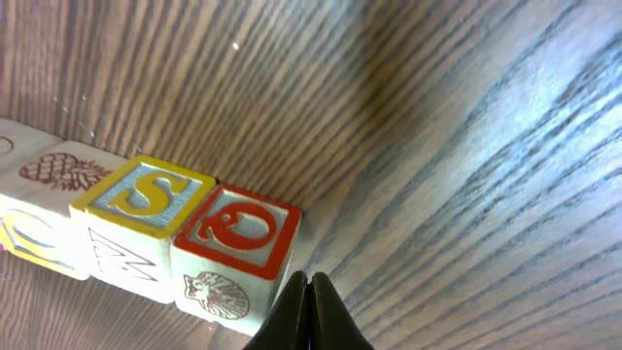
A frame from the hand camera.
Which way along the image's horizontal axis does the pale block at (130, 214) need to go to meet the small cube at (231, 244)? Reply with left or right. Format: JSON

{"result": "right"}

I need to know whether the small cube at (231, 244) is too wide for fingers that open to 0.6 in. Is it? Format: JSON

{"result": true}

